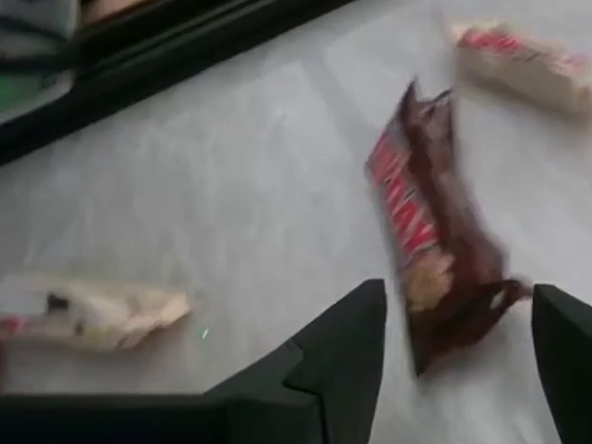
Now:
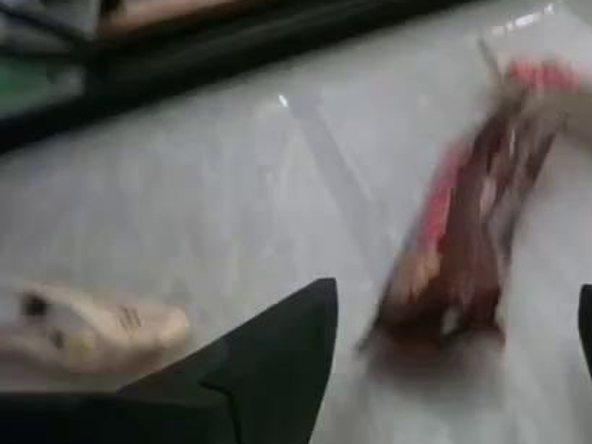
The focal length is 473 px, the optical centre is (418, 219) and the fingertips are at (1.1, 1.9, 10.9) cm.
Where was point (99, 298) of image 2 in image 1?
[109, 292]
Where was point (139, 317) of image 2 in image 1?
[142, 304]
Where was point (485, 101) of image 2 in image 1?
[451, 68]
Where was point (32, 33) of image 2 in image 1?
[21, 39]
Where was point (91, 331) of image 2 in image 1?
[106, 320]
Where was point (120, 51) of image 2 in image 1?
[106, 44]
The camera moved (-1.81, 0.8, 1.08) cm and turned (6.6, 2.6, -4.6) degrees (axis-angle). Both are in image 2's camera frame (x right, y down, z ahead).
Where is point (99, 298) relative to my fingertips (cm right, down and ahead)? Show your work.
Match in image 1: (109, 292)
Lens distortion: small
Corrected for the turn = (109, 292) rotated by (-6.6, -2.6, 4.6) degrees = (63, 325)
Shift in x = 63 - 99 = -36 px
Pixels from centre = 63 - 418 = -355 px
Depth = (focal length * move right - pixels from centre * move ahead) / shift = (473 * (-1.81) - (-355) * 1.08) / (-36) = (-856.13 - (-383.4)) / (-36) = -472.73 / (-36) = 13.1 cm
Right of the camera = (x - centre x) * depth / focal length = (99 - 418) * 13.1 / 473 = -8.8 cm
Down from the camera = (y - centre y) * depth / focal length = (298 - 219) * 13.1 / 473 = 2.2 cm
Offset = (right, down, depth) - fingertips = (-8.8, 2.2, 13.1) - (1.1, 1.9, 10.9) = (-9.9, 0.3, 2.2) cm
Between the fingers? no
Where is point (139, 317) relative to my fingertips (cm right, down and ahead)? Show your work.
Match in image 1: (142, 304)
Lens distortion: small
Corrected for the turn = (142, 304) rotated by (-6.6, -2.6, 4.6) degrees = (96, 340)
Shift in x = 96 - 139 = -43 px
Pixels from centre = 96 - 418 = -322 px
Depth = (focal length * move right - pixels from centre * move ahead) / shift = (473 * (-1.81) - (-322) * 1.08) / (-43) = (-856.13 - (-347.76)) / (-43) = -508.37 / (-43) = 11.8 cm
Right of the camera = (x - centre x) * depth / focal length = (139 - 418) * 11.8 / 473 = -7.0 cm
Down from the camera = (y - centre y) * depth / focal length = (317 - 219) * 11.8 / 473 = 2.4 cm
Offset = (right, down, depth) - fingertips = (-7.0, 2.4, 11.8) - (1.1, 1.9, 10.9) = (-8.1, 0.5, 0.9) cm
Between the fingers? no
